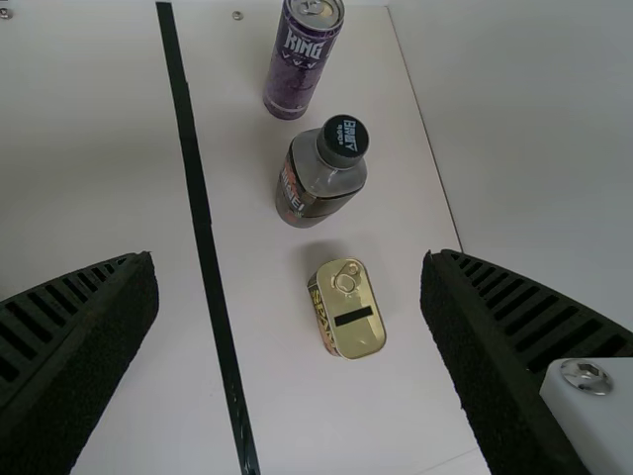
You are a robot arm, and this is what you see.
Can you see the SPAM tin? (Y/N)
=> Y
